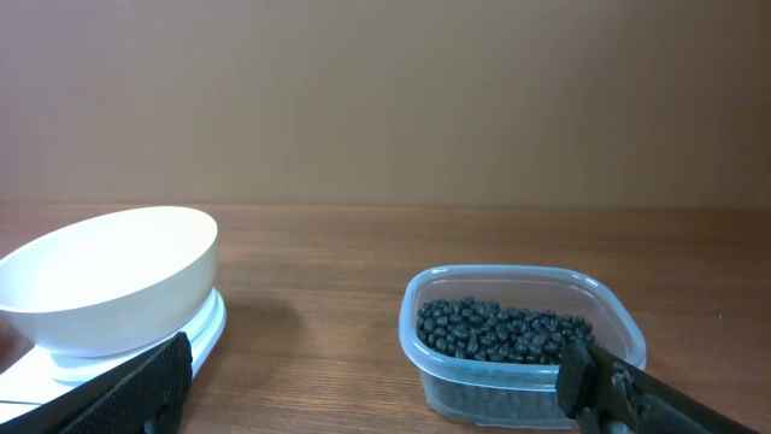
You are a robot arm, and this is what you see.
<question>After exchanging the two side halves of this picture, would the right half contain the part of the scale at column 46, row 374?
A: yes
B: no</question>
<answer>A: yes</answer>
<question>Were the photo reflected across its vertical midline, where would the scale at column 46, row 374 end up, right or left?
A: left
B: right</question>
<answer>B: right</answer>
